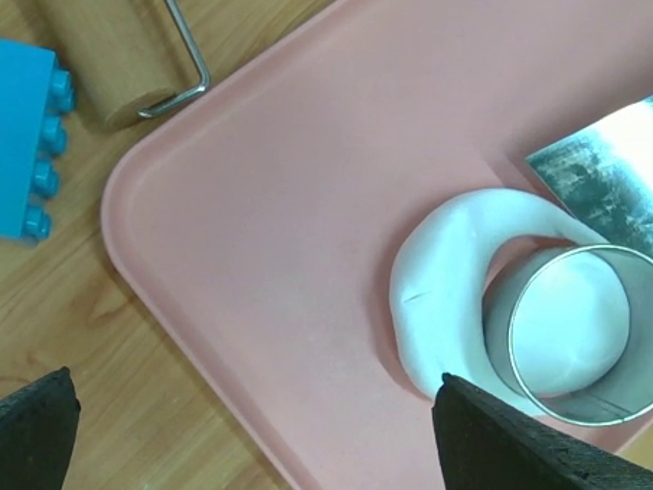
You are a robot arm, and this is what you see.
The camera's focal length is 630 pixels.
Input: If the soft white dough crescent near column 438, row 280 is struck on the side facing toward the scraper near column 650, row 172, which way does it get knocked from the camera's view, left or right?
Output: Left.
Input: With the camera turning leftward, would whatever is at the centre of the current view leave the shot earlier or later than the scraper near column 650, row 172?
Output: Later.
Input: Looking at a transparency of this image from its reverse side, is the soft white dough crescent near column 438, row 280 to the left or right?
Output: Left.
